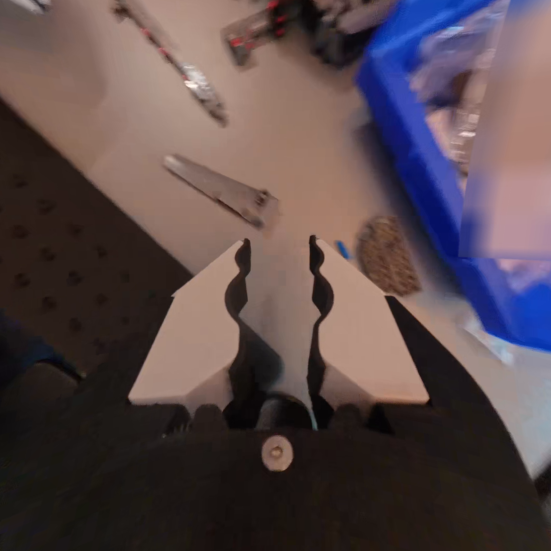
The range from the camera to point (112,237) is 7.1 inches.
Point (112,237) and point (228,413) sit about 5.7 inches from each other.
For point (389,54) versus point (21,171), closer to the camera is point (389,54).
Point (115,267) and point (389,54) are 8.4 inches apart.
The depth of point (115,267) is 7.1 inches.
The distance from the camera to point (6,112) is 6.9 inches.
